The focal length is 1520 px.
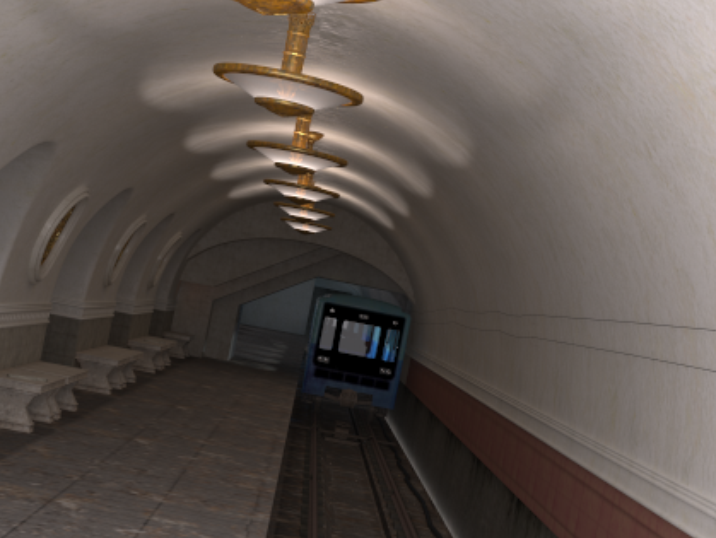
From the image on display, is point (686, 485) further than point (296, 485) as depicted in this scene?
No

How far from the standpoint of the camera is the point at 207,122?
18.1m

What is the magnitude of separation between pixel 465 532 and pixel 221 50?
8.79 metres

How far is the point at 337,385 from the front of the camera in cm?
3474

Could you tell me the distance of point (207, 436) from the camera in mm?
18518

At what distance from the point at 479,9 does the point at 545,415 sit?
6209 millimetres

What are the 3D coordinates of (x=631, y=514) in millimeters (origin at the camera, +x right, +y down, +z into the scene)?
(1894, 1705, 10363)

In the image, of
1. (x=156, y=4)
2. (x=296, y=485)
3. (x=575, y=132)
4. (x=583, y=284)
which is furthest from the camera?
(x=296, y=485)

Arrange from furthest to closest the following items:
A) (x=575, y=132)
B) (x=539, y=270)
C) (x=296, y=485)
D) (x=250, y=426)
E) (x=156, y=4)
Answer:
(x=296, y=485) → (x=250, y=426) → (x=539, y=270) → (x=156, y=4) → (x=575, y=132)

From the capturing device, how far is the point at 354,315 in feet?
114

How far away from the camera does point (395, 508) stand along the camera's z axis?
22.3 meters

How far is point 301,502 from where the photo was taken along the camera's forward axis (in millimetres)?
21680

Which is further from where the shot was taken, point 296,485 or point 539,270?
point 296,485

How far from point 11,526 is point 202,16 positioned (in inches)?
162

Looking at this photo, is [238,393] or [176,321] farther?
[176,321]

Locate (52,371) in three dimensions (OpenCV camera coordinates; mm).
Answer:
(-3490, 1178, 17523)

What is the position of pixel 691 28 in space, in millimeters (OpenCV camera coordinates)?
(1457, -1053, 6595)

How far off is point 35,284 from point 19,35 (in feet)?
24.5

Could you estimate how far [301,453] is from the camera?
93.4ft

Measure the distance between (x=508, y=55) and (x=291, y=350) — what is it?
40.6 meters

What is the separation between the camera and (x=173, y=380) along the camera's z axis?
2683cm

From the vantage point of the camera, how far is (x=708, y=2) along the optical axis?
6195 mm

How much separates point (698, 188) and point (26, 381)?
370 inches
